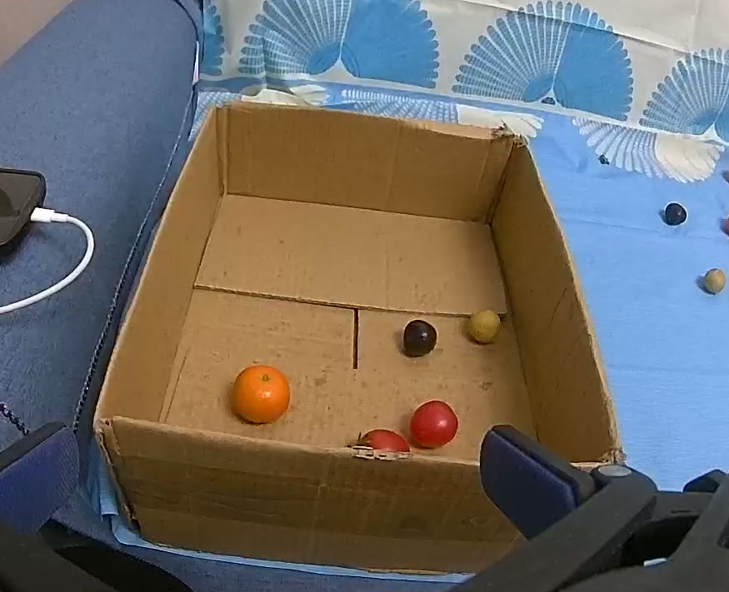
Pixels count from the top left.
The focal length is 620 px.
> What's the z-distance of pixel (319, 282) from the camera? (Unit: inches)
20 in
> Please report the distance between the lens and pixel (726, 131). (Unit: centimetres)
84 cm
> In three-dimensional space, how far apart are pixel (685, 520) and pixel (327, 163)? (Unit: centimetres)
50 cm
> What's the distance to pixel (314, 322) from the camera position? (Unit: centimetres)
49 cm
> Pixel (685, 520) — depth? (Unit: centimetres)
8 cm
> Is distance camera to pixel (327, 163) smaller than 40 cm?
nope
